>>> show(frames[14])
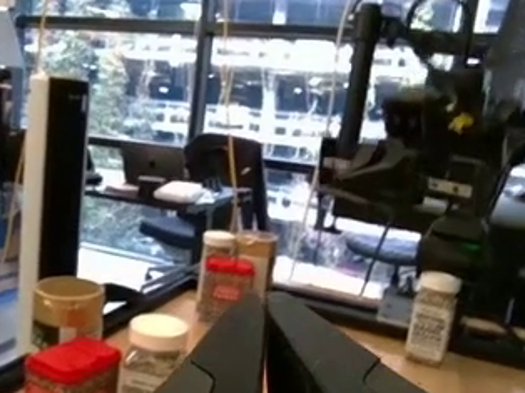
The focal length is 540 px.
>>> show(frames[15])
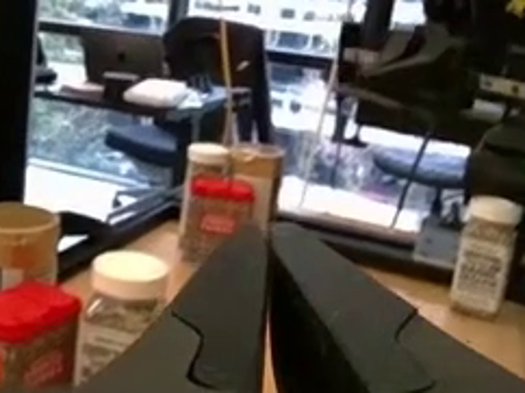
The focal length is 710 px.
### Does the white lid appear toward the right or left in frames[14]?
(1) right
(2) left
2

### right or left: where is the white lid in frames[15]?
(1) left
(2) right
1

